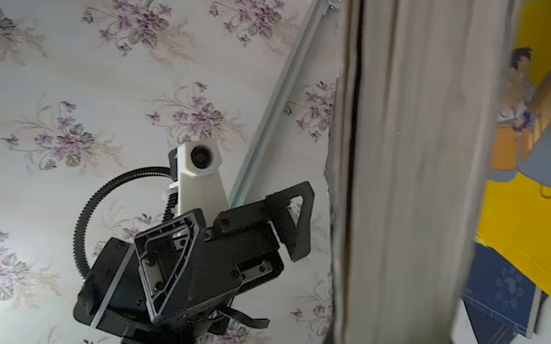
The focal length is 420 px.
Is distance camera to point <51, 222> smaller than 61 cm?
No.
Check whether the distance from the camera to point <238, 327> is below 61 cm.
No.
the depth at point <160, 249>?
Approx. 37.1 cm.
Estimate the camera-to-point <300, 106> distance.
Approx. 87.0 cm.
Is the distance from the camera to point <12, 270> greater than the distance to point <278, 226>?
Yes.
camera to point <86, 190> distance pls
Approx. 85.5 cm.
